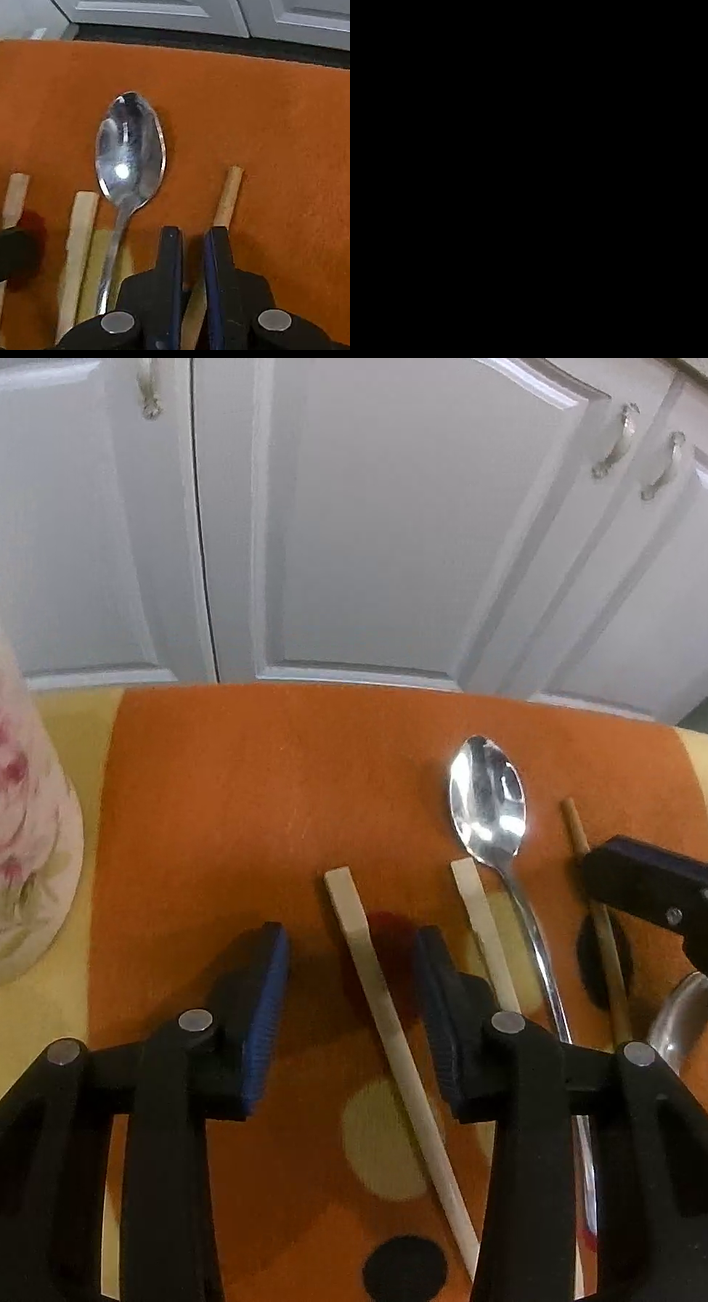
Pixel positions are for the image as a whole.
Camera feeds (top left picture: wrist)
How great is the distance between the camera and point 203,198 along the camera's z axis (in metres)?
0.143

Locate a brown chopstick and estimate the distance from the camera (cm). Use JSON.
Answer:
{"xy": [227, 197], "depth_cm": 13.6}

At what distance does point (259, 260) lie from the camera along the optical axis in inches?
5.02

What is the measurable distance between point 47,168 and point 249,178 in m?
0.088

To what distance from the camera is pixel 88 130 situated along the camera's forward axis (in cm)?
17.3

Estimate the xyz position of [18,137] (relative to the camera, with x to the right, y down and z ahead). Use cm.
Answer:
(-7.5, -1.7, 18.9)

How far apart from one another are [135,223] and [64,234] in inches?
1.22

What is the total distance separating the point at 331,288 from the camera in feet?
0.380

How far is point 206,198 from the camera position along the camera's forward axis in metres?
0.142

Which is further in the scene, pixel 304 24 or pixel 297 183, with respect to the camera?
pixel 304 24

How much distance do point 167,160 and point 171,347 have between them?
0.282 feet

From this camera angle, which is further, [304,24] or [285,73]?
[304,24]

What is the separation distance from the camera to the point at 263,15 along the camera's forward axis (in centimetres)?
63.9

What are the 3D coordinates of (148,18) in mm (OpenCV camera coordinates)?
(-55, -309, 781)

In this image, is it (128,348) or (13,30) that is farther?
(13,30)

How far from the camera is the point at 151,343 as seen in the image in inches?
3.12

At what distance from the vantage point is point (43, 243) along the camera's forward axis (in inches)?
6.34
